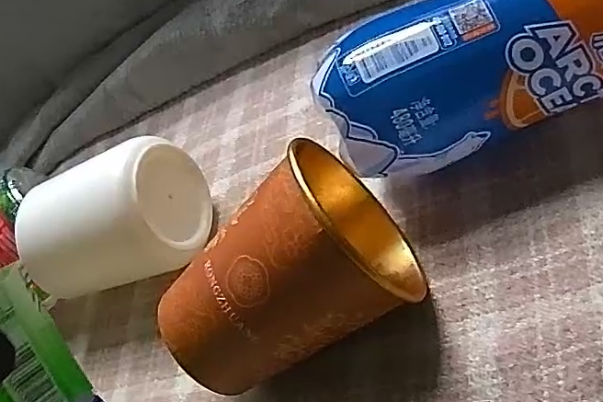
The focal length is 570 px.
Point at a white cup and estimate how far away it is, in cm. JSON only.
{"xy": [125, 216], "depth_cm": 25.3}
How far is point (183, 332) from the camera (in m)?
0.20
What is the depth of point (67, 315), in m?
0.35
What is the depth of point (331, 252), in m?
0.17
